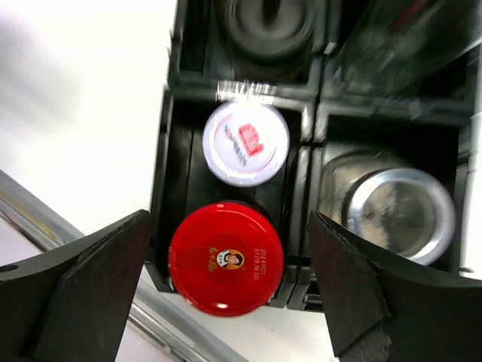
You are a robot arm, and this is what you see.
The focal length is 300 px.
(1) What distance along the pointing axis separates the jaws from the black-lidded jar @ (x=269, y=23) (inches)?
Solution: Approx. 5.1 in.
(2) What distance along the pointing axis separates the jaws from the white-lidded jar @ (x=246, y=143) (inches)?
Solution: Approx. 2.9 in.
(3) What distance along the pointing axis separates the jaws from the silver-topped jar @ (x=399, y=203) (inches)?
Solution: Approx. 1.4 in.
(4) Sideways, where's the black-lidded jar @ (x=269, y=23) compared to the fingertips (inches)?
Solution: Right: 1.0 in.
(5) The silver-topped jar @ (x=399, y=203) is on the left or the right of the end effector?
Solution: Right.
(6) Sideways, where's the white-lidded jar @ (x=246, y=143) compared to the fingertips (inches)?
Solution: Right: 0.4 in.
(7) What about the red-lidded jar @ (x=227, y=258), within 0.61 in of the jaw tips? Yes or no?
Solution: No.
